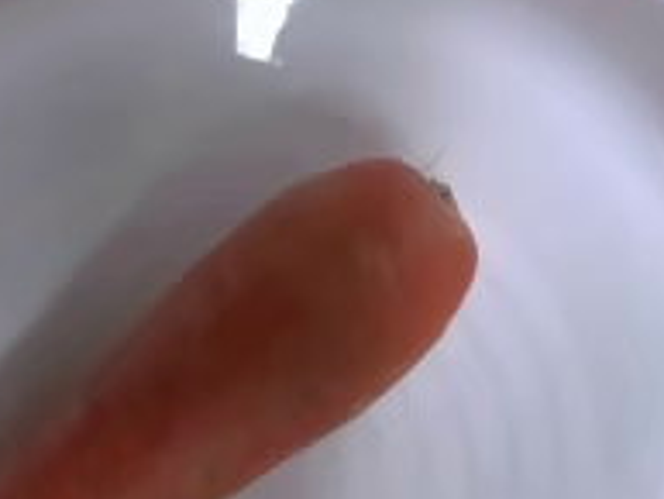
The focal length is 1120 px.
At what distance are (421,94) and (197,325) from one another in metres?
0.05

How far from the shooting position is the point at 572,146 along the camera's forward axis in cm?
17.3

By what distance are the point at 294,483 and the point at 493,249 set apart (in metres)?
0.05

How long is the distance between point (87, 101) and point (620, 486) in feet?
0.34

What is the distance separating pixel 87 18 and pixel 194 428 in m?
0.06

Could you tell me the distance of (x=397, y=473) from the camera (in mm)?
183

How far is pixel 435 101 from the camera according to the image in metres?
0.17

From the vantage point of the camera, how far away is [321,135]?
0.17 meters

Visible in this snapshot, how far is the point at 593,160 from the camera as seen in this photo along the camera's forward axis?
0.17 meters

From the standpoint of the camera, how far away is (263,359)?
0.15 metres

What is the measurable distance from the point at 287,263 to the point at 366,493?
0.05m

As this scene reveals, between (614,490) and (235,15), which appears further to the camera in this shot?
(614,490)

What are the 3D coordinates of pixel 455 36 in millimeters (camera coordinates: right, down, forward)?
(17, -30, 166)

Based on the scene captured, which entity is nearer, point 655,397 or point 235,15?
point 235,15

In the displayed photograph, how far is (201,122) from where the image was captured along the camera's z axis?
169 millimetres

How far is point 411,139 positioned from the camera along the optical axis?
0.17 metres

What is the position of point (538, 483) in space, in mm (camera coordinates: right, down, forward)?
(33, 38, 185)

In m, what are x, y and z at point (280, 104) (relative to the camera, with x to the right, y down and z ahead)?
(-0.008, -0.021, 0.170)

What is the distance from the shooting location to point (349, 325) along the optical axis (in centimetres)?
15.0

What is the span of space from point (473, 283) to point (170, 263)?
1.86 inches
